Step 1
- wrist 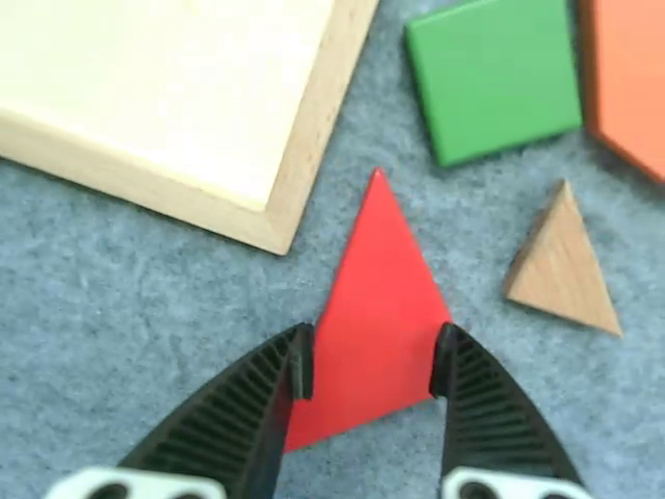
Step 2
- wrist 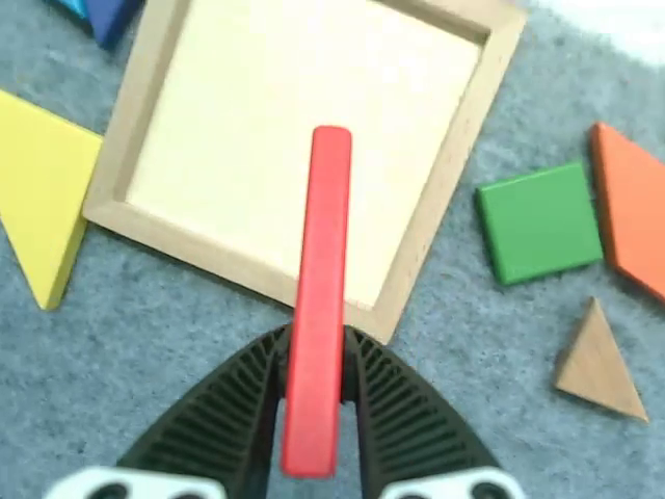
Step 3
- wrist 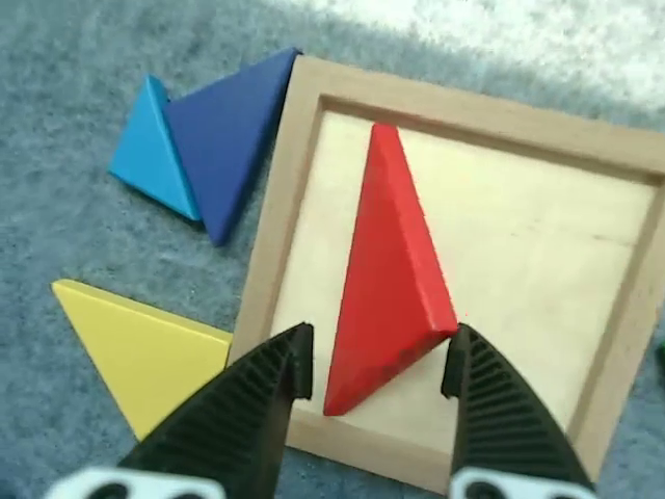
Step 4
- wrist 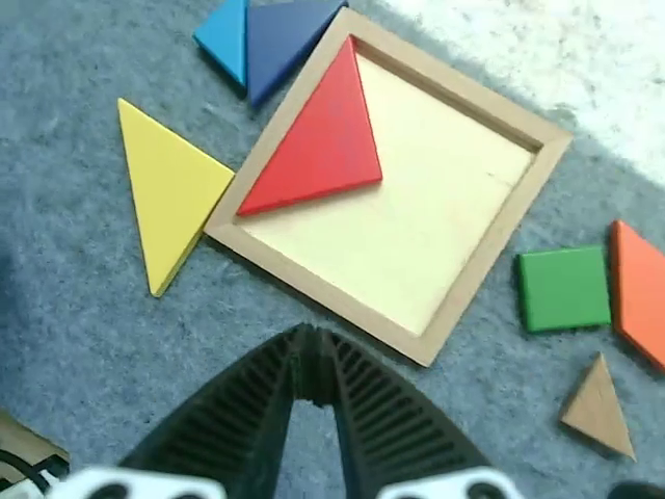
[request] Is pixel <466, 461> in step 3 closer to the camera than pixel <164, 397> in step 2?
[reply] Yes.
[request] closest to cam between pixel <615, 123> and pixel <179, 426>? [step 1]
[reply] Pixel <179, 426>.
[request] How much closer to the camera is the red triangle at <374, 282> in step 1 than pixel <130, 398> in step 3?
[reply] 3.7 centimeters.
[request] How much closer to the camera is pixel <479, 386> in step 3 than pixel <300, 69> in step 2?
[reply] 7.1 centimeters.
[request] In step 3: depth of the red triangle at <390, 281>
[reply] ~13.6 centimeters.
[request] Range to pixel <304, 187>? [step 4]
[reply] ~22.0 centimeters.
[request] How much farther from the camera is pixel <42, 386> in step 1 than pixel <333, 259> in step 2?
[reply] 4.8 centimeters.
